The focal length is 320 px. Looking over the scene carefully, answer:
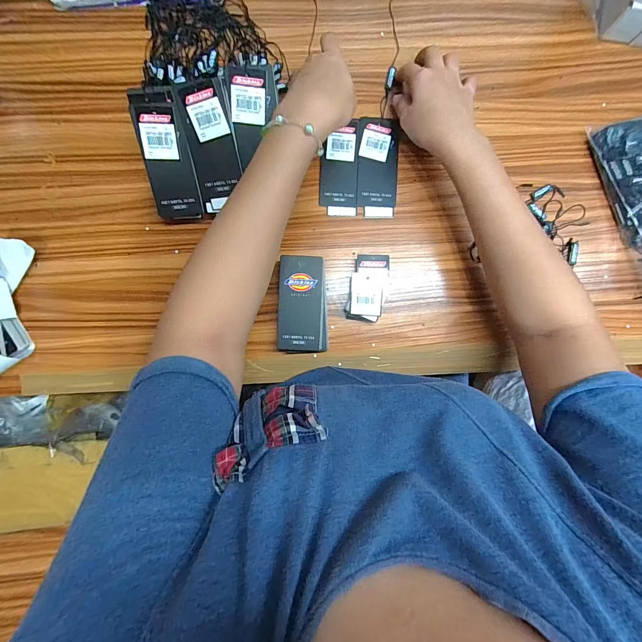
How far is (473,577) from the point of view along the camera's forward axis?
0.481 ft

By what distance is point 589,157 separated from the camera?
384mm

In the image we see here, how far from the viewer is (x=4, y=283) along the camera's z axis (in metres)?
0.411

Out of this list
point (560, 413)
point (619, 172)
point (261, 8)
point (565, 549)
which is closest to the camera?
point (565, 549)

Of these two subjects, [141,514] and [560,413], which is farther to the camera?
[560,413]

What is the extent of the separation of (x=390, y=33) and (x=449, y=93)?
15.5 centimetres

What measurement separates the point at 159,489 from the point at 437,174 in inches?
16.27

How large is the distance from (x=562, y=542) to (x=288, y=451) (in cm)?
14.8

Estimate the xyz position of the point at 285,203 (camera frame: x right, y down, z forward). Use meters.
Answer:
(-0.029, -0.103, 0.285)

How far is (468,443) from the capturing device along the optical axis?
0.711 feet

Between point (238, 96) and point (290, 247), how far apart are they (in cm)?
16.0

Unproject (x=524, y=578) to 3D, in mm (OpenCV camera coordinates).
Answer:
(90, 113, 138)

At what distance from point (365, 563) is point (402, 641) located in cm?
2.9

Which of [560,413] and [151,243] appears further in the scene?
[151,243]

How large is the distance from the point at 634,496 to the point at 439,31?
509mm

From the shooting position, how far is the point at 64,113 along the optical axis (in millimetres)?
424

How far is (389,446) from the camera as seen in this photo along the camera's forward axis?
0.227m

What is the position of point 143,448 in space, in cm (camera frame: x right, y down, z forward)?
(-9.8, 7.1, 19.1)

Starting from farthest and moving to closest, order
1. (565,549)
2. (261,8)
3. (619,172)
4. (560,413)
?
(261,8) > (619,172) > (560,413) > (565,549)

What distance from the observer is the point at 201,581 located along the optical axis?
0.460 ft

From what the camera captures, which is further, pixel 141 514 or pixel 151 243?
pixel 151 243

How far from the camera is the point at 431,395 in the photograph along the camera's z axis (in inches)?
10.19

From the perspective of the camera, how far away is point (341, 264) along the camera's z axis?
1.318 ft
